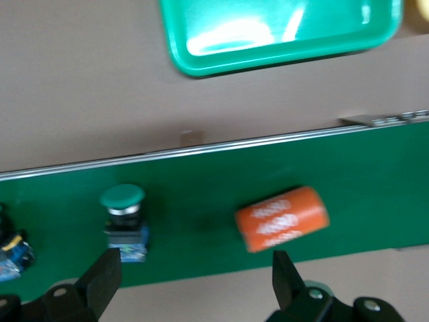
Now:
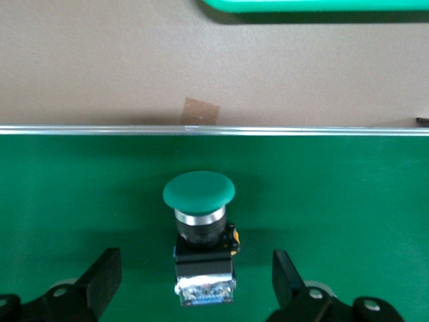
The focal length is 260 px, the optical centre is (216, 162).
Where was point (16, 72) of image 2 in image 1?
[68, 129]
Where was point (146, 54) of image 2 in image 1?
[150, 106]
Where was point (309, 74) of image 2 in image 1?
[261, 102]
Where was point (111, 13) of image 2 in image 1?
[125, 84]
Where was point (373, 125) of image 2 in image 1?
[313, 129]
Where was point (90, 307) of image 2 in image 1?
on the gripper
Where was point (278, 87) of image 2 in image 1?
[241, 114]
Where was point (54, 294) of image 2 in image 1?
on the gripper
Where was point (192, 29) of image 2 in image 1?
[178, 85]
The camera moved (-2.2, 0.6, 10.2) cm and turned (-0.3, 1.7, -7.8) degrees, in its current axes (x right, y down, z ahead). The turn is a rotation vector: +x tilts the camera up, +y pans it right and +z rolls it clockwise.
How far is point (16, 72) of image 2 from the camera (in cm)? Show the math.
Match in image 1: (68, 129)
Lens distortion: small
Corrected for the turn = (68, 129) rotated by (0.3, -1.7, 7.8) degrees = (64, 106)
Parallax in x = 64 - 16 = 48 px
Pixels from centre = 64 - 216 = -152 px
Depth = (focal length * move right - pixels from centre * move ahead) / parallax = (260 * (-2.2) - (-152) * 10.2) / 48 = (-572 - (-1550.4)) / 48 = 978.4 / 48 = 20.4 cm
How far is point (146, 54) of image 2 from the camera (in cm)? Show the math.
Match in image 1: (150, 106)
Lens distortion: small
Corrected for the turn = (150, 106) rotated by (0.3, -1.7, 7.8) degrees = (150, 95)
Parallax in y = 95 - 54 = 41 px
Pixels from centre = 95 - 162 = -67 px
Depth = (focal length * move down - pixels from centre * move ahead) / parallax = (260 * 0.6 - (-67) * 10.2) / 41 = (156 - (-683.4)) / 41 = 839.4 / 41 = 20.5 cm
